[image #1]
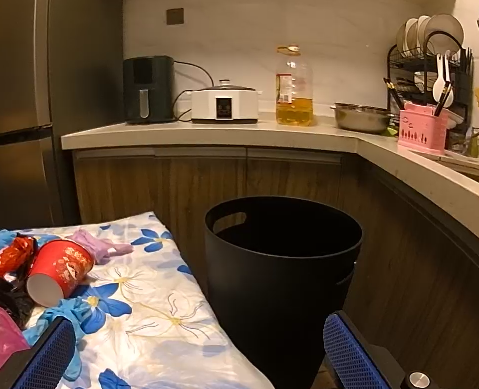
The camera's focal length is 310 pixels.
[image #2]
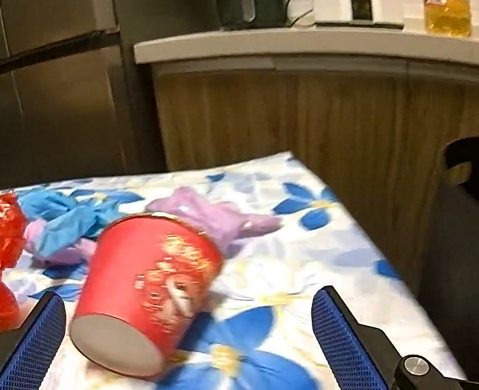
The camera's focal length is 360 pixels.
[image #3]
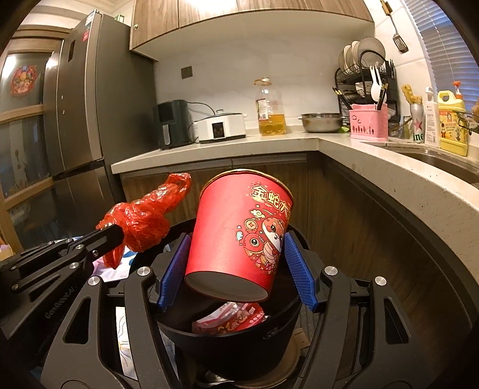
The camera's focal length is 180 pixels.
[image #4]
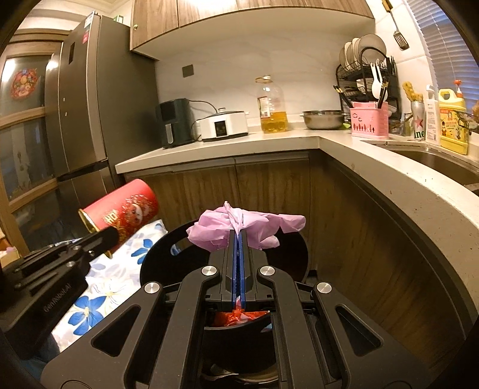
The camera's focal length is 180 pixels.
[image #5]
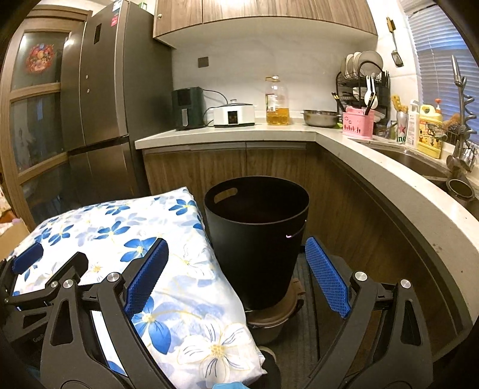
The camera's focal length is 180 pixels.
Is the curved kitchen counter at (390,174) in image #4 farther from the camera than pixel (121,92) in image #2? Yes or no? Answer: no
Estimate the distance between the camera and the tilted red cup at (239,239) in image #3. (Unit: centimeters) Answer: 9.7 cm
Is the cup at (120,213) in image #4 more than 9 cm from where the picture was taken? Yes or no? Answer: yes
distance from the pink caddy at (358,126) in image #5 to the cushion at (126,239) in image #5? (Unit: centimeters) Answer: 93.1 cm
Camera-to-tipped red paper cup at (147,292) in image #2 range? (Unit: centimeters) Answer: 16.5 cm
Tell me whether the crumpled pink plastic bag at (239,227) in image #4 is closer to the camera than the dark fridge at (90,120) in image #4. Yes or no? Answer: yes
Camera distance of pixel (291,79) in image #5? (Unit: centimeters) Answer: 115.7 cm
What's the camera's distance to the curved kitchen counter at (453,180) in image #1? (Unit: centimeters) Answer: 36.4 cm
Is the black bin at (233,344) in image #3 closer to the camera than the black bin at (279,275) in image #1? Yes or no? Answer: yes
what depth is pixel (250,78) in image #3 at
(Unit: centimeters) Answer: 107.0 cm
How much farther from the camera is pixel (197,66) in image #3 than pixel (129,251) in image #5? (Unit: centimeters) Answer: 75.9 cm
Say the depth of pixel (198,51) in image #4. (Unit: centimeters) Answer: 103.7 cm
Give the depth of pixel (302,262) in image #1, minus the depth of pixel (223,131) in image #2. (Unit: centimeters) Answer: -55.4 cm
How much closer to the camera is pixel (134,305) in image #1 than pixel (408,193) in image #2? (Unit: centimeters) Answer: 43.9 cm
